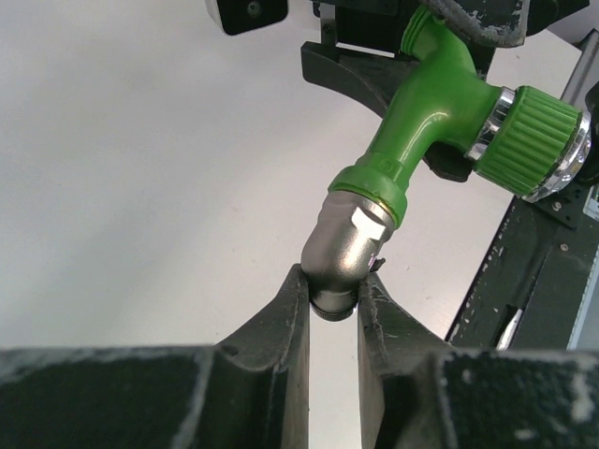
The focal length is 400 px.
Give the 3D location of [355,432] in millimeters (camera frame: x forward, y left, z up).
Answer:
(359, -51, -189)

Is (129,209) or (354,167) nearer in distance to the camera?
(354,167)

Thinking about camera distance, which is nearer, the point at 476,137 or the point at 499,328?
the point at 476,137

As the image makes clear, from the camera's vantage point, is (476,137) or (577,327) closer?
(476,137)

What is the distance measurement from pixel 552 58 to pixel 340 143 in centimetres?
40.8

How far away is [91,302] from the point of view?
38.2 centimetres

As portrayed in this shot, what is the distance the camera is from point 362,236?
12.4 centimetres

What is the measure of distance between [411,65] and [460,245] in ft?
0.977

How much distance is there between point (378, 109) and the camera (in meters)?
0.200

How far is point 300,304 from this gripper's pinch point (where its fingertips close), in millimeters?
45

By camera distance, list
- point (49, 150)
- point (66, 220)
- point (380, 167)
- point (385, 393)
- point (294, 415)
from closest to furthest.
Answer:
point (385, 393) < point (294, 415) < point (380, 167) < point (66, 220) < point (49, 150)

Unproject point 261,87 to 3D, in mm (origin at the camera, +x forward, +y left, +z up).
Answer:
(502, 45, 169)

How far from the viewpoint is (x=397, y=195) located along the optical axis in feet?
0.426

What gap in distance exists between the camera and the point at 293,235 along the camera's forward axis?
1.408ft

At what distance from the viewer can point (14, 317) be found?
0.370m

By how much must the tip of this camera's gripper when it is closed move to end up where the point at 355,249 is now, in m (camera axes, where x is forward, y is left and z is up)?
(-0.026, -0.003, 0.011)

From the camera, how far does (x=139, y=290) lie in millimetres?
390

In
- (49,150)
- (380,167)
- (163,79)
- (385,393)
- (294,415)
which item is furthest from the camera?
(163,79)

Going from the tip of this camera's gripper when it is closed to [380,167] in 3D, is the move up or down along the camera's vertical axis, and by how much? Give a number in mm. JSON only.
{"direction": "up", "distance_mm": 37}

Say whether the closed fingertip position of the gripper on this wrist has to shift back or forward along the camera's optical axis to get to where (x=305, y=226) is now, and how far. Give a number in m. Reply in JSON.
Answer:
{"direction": "forward", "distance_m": 0.286}

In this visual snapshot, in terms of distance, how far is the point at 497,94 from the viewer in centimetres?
13.8

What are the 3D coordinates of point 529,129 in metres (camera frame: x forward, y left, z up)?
(0.134, -0.081, 0.034)

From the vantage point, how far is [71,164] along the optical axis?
433mm

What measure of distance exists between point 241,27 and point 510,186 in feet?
0.543

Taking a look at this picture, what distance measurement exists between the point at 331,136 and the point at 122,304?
0.288 metres

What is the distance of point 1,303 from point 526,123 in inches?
16.79

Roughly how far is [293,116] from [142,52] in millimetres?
195
